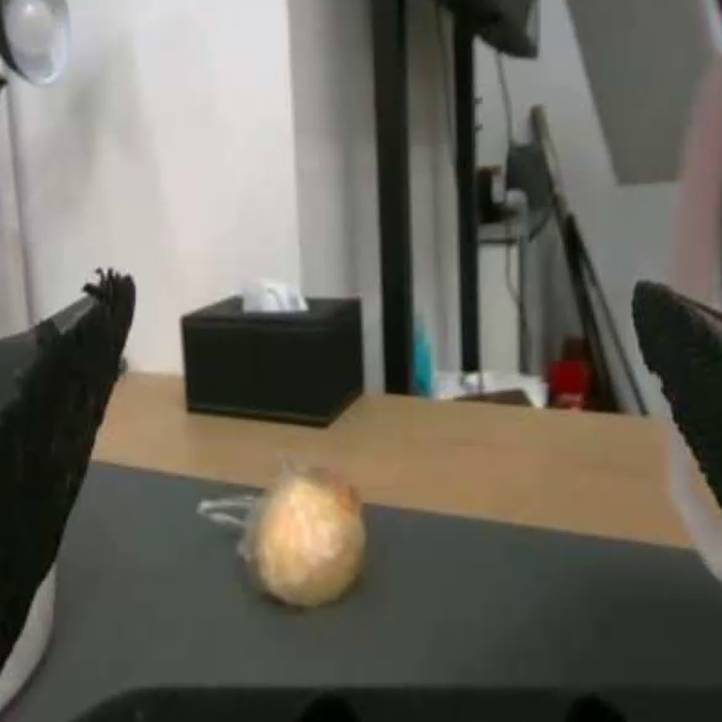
Input: What's the distance from my viewpoint to the ball seen at [304, 535]? Answer in a sentence.
Output: The ball seen at [304, 535] lies at roughly 0.401 m from the camera.
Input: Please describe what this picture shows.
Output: Between two dark gripper fingers, a round, yellowish item in clear wrapping rests on a dark grey mat on a wooden surface, with a black tissue box, a pale wall and assorted blurry items behind it.
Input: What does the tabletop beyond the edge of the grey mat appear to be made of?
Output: Light-coloured wood or a wood-effect material.
Input: Let's figure out how wide the ball seen at [304, 535] is. Answer in a sentence.
Output: Measured across, the ball seen at [304, 535] comes to 0.085 m.
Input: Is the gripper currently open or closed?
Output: It is open.
